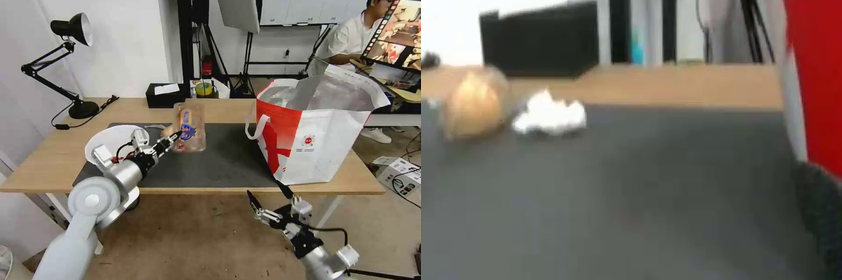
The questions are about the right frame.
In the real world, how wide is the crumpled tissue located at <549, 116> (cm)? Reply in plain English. Something like 5.4 cm.
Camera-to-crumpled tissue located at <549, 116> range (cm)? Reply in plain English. Roughly 55.9 cm from the viewpoint.
